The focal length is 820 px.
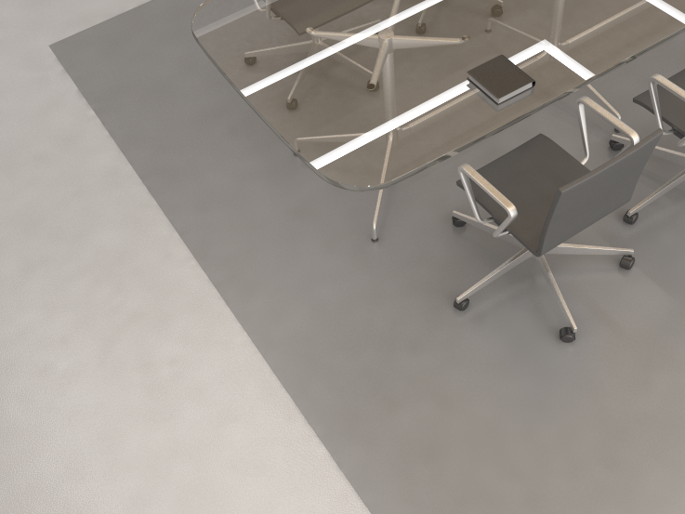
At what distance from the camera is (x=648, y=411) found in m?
2.90

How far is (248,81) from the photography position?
121 inches

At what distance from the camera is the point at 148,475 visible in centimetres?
292

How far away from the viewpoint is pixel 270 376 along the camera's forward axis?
3.12m

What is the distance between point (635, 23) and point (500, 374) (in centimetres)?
138

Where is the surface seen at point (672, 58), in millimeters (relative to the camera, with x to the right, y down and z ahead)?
(1585, -956, 4007)

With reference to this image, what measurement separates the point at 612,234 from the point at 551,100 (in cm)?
78

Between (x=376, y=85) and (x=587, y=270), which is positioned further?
(x=587, y=270)

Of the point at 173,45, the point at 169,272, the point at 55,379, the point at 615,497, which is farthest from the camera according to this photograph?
the point at 173,45

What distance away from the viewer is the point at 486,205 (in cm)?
298

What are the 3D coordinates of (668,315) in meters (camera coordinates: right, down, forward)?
(1.22, 0.22, 3.13)

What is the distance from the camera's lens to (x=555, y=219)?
2.65m

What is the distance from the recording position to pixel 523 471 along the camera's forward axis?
2.80 metres

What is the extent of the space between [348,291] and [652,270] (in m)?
1.19

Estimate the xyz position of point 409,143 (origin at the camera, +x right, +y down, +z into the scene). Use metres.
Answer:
(0.23, -0.38, 2.80)

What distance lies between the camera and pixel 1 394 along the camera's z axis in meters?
3.18

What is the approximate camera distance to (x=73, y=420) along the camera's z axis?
3079mm

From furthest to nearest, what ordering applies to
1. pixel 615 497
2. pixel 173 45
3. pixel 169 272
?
1. pixel 173 45
2. pixel 169 272
3. pixel 615 497

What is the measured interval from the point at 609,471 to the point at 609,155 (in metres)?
1.48

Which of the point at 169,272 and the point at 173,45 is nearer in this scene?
the point at 169,272

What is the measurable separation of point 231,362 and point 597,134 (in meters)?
1.92

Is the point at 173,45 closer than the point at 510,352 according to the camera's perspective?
No

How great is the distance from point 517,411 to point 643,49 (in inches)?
53.9
